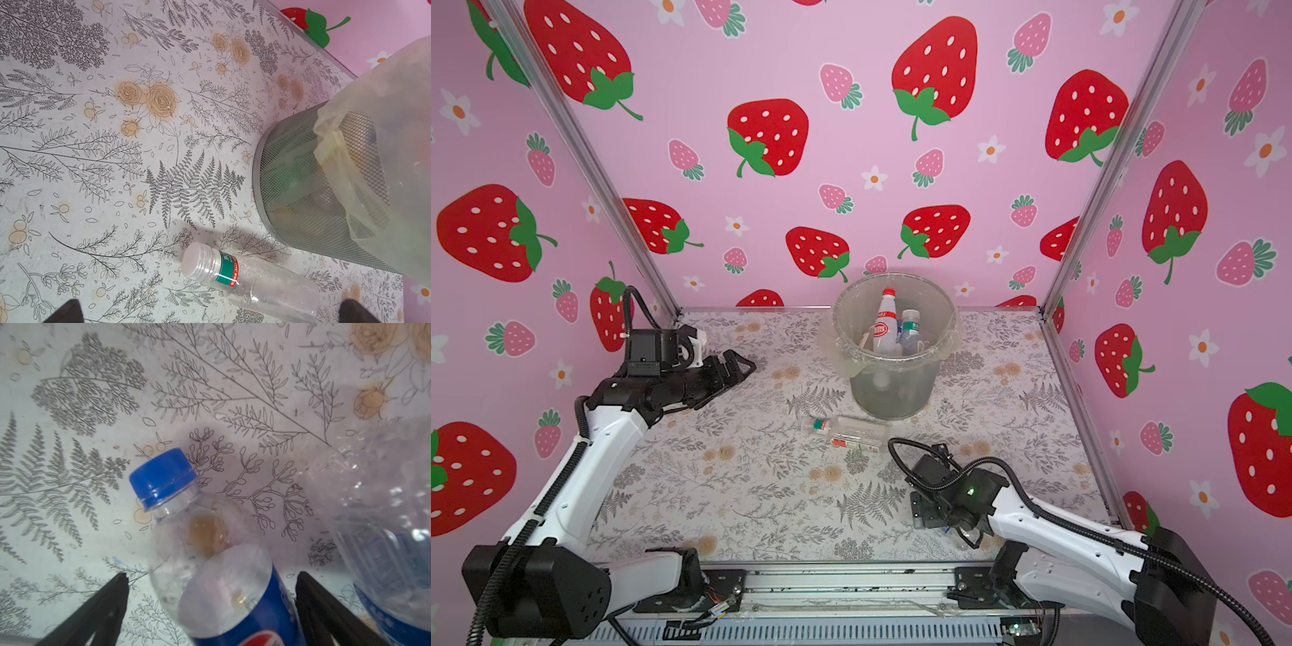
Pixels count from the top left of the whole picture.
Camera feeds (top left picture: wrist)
Operator: The bin at pixel x=292, y=168 is how far from the camera, in metres?
Robot: Its depth is about 0.344 m.
Operator: Please estimate how far the white-cap bottle at pixel x=254, y=289 lies ahead of the gripper tips along its pointing axis. Measure in metres.
Robot: 0.150 m along the approach axis.
Operator: Which direction, left or right, aligns the end effector with the bin at pixel x=292, y=168?
Robot: Pretty sure it's right.
Operator: Lateral offset, tool tip to the white-cap bottle at pixel x=254, y=289, in metres?
Robot: It's 0.046 m to the right.
